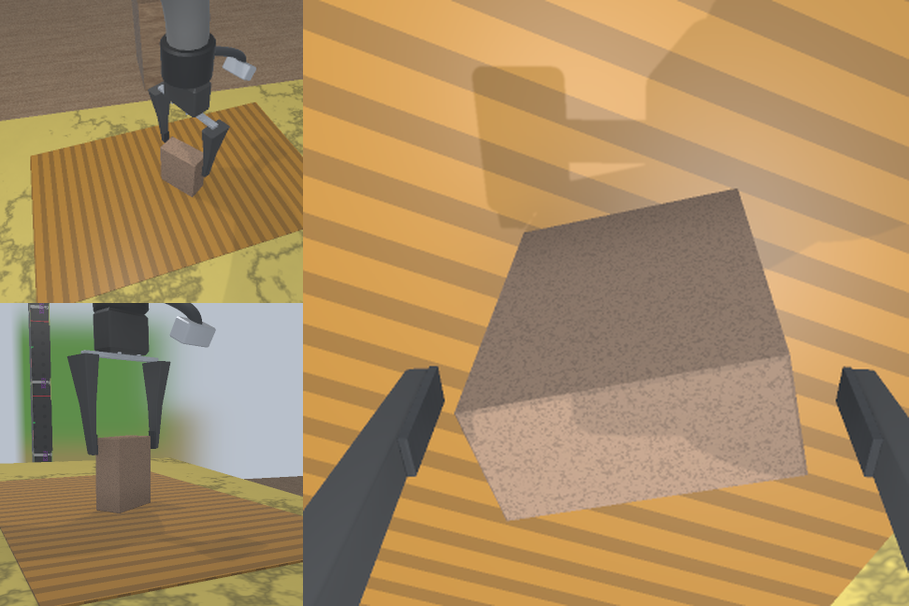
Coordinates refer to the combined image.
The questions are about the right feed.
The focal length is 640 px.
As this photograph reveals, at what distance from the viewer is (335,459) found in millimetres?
294

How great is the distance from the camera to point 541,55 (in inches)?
7.63

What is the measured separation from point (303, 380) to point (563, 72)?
167 millimetres

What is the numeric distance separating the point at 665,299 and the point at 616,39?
8.4 centimetres

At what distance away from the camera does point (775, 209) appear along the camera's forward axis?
0.217 metres

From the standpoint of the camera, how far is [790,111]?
198 millimetres

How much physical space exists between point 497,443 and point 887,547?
242 mm

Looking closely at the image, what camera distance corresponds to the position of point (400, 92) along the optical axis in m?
0.203

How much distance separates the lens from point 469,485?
0.979 feet

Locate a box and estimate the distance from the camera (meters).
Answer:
(633, 363), 0.147 meters

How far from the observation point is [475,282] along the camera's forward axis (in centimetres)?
24.0

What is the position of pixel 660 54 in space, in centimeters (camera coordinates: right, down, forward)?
(1.7, -7.7, 19.1)

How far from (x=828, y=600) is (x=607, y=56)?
289 mm

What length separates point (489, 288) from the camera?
24.1cm

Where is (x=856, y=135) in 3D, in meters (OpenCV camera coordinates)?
(0.082, -0.055, 0.201)
